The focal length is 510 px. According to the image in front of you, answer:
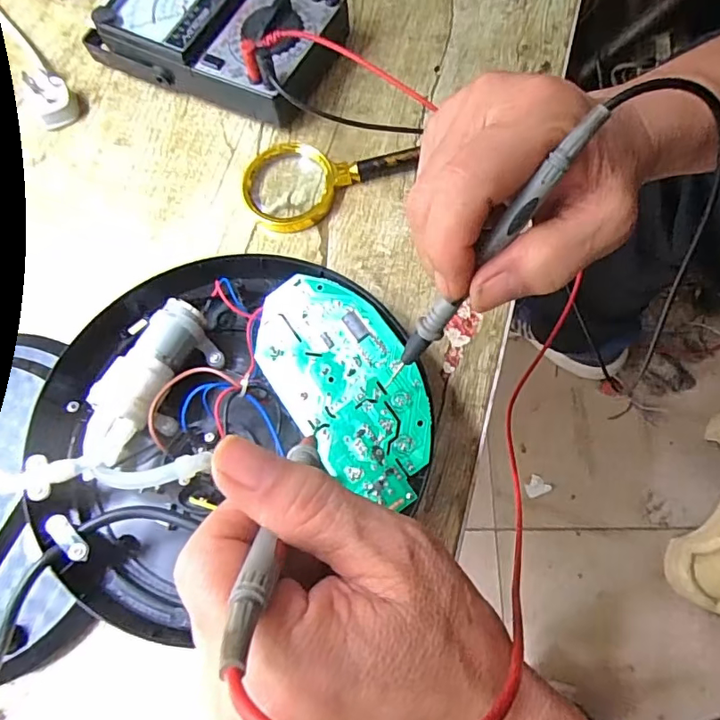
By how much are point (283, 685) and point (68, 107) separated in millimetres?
454

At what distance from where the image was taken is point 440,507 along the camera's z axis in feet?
1.016

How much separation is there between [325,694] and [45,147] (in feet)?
1.484

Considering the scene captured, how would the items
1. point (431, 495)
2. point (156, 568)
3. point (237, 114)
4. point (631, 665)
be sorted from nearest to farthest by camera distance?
point (156, 568) < point (431, 495) < point (237, 114) < point (631, 665)

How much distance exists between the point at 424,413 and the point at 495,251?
0.330 feet

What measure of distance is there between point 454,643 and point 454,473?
0.173 metres

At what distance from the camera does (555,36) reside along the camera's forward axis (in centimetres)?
41.0

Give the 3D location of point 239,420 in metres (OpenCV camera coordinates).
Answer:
(-0.073, 0.036, 0.308)

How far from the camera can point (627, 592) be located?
718 millimetres

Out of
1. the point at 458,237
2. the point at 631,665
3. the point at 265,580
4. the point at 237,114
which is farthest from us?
the point at 631,665

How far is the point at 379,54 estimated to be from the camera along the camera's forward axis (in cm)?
41.8

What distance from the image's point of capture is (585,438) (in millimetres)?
784

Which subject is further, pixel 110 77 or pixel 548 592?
pixel 548 592

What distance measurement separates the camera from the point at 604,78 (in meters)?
0.755

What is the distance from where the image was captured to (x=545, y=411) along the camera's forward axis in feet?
2.709

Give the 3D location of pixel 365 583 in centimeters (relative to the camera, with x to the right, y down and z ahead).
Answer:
(0.2, 6.5, 14.9)

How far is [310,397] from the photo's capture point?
0.955ft

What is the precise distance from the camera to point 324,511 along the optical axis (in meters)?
0.151

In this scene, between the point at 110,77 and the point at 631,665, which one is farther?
the point at 631,665

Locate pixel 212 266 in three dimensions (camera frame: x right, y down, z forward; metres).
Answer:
(-0.096, -0.061, 0.333)

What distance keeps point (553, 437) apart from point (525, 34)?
564mm

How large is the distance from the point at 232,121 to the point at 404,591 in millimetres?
382
